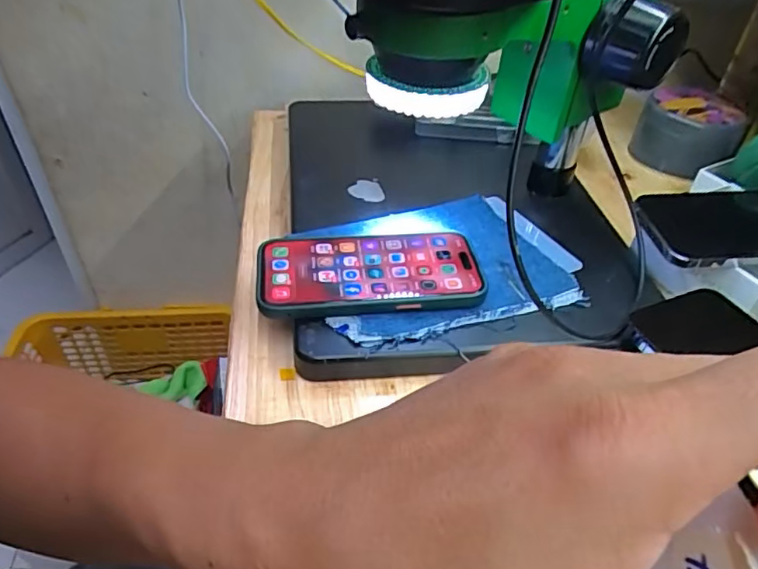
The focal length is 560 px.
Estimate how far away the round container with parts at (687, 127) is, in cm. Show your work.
Endpoints: (641, 111), (737, 150)
Actual size ≈ 10.2 cm
Size in the image = √((737 − 641)² + (150 − 111)²) = 104 px
Distance from the camera = focal length × actual size ÷ size in the image = 560 × 10.2 ÷ 104 = 54.9 cm
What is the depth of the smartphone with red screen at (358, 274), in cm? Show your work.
Endpoints: (256, 280), (482, 273)
Actual size ≈ 15.1 cm
Size in the image = √((482 − 256)² + (280 − 273)²) = 226 px
Distance from the camera = focal length × actual size ÷ size in the image = 560 × 15.1 ÷ 226 = 37.4 cm
